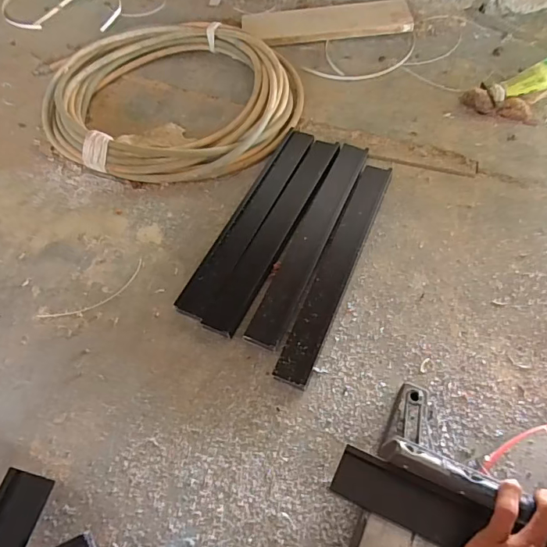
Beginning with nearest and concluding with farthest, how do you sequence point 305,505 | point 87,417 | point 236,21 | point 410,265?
point 305,505 < point 87,417 < point 410,265 < point 236,21

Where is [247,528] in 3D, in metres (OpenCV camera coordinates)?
(-0.028, 0.272, 0.493)

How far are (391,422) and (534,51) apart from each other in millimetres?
803

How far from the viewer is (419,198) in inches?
28.70

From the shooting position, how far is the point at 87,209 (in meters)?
0.747

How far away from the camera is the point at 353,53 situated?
93.1 cm

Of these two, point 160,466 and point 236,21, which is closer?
point 160,466

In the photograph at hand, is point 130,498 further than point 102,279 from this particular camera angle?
No

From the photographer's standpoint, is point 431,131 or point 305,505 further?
point 431,131

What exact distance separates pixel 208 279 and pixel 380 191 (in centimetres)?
30.2

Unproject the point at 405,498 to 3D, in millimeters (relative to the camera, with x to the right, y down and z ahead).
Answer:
(121, 207, 425)

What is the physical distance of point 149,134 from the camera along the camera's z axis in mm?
828

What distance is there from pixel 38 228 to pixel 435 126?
0.685 meters

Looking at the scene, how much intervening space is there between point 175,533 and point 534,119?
2.735 feet

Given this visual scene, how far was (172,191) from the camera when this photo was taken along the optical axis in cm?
76.4

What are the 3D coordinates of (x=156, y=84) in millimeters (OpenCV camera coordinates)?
(-232, -376, 918)

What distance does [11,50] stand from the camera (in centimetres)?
98.7

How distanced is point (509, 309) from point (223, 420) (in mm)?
401

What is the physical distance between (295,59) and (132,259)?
1.752 ft

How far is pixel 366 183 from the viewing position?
72.7cm

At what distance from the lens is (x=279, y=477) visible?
519mm

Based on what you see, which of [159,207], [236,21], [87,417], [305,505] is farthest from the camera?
[236,21]

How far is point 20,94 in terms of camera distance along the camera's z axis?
90.1 centimetres
